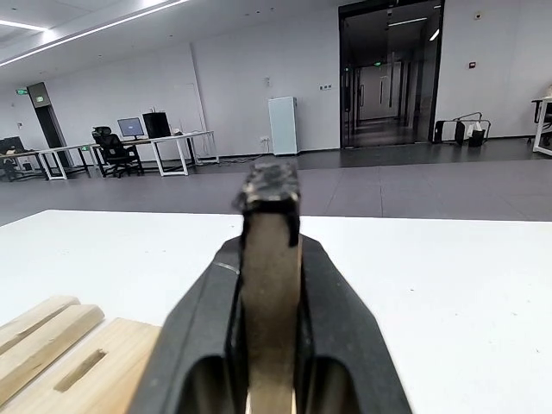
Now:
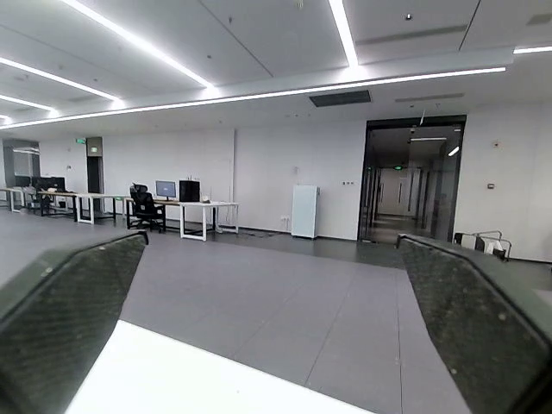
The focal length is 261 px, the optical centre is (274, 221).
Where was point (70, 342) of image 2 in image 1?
on the gripper
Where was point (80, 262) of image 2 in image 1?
on the gripper
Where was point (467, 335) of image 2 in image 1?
on the gripper
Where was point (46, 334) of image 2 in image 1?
on the gripper
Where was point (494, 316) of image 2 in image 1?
on the gripper
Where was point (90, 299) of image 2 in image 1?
on the gripper
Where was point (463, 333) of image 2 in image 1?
on the gripper
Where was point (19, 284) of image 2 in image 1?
on the gripper
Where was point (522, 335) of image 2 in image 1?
on the gripper
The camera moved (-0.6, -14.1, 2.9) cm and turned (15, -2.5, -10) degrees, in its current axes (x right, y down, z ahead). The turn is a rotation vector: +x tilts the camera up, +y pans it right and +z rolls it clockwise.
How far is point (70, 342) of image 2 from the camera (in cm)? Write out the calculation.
Same point in image 1: it moves with the camera, so can't triangulate
Depth ≈ 6.1 cm
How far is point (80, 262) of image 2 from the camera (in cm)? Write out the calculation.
Same point in image 1: it moves with the camera, so can't triangulate
Depth ≈ 6.5 cm
